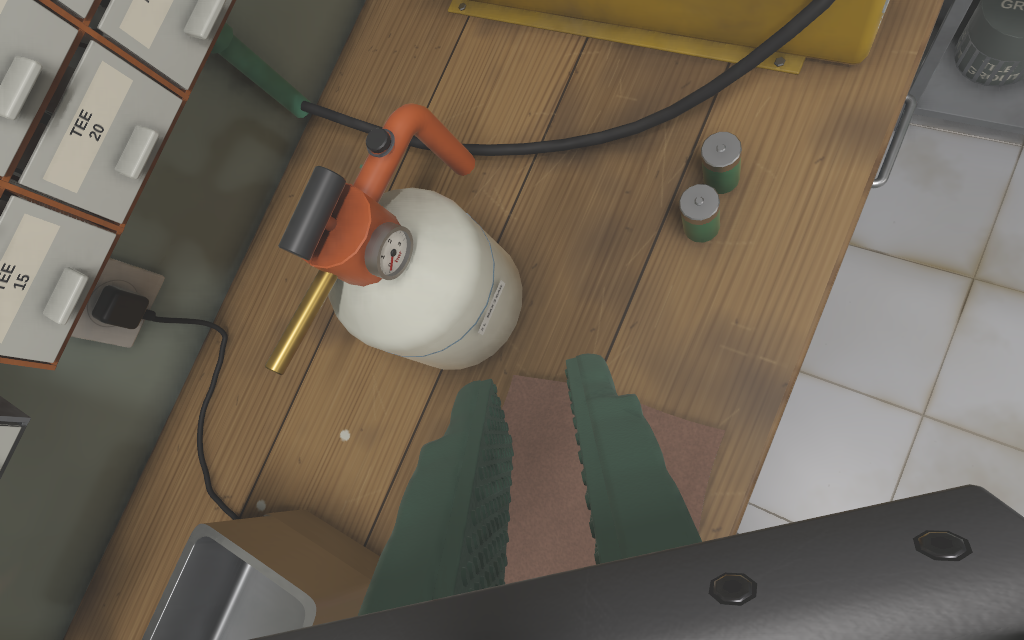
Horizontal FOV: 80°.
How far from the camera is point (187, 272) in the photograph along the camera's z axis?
2.250 feet

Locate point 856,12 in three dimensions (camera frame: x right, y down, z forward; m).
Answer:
(0.277, -0.247, 0.490)

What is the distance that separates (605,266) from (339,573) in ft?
1.199

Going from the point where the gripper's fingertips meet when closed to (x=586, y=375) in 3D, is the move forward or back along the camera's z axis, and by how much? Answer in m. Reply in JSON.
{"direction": "back", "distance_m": 0.023}

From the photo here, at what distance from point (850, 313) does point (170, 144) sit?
1274 millimetres

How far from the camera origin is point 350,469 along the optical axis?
0.632 metres

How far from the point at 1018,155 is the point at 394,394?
4.559 feet

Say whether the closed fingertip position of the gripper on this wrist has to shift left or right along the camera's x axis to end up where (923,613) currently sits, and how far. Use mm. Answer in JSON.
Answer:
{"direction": "right", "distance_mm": 28}

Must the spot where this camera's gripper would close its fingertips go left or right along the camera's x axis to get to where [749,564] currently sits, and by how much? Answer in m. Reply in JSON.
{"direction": "right", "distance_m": 0.017}

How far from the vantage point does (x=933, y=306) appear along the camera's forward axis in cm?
124.8

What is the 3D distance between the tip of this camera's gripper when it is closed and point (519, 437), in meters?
0.403

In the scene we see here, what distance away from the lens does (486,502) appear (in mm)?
130

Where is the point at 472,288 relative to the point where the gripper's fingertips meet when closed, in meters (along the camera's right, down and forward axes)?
(-0.040, -0.051, 0.308)

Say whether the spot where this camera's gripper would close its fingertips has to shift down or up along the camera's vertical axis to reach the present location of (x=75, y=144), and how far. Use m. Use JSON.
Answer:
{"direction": "up", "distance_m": 0.138}

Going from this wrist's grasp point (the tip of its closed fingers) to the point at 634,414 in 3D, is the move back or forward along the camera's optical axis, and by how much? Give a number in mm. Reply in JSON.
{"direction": "back", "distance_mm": 52}

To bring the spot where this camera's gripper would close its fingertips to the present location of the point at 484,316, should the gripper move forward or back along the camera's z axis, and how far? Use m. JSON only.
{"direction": "forward", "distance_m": 0.346}

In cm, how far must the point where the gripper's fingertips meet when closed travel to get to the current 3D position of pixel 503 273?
37.4

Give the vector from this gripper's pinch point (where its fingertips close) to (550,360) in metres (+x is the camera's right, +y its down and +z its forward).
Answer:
(0.029, 0.014, 0.404)

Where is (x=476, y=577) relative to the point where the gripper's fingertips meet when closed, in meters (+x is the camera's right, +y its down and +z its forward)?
(-0.014, 0.020, -0.077)

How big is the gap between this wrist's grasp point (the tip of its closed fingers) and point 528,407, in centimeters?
40.1
